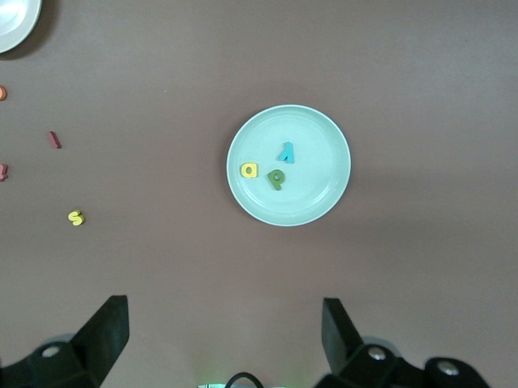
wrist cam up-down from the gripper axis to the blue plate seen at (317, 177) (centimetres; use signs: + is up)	+2.7
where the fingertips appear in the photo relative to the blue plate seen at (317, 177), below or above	below
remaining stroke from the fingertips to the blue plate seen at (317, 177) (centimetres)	39.3
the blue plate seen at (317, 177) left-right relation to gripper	right
